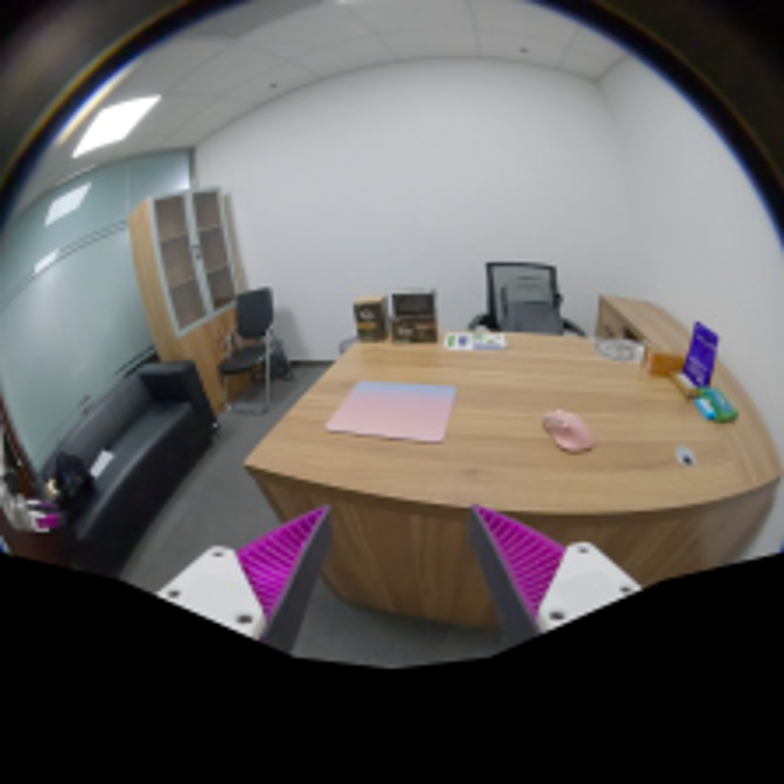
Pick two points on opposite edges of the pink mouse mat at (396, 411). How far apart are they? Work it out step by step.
True size ≈ 25.2 cm
Edges: (342, 408), (450, 415)
Apparent size = √((450 − 342)² + (415 − 408)²) = 108 px
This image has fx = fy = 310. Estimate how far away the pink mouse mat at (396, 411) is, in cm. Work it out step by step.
Depth = focal length × true size ÷ apparent size = 310 × 25.2 ÷ 108 = 72.3 cm
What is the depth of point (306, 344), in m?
2.647
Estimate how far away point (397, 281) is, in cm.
214.9
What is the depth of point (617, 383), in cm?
66.1
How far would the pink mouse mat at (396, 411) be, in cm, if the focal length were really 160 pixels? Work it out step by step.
Depth = focal length × true size ÷ apparent size = 160 × 25.2 ÷ 108 = 37.3 cm
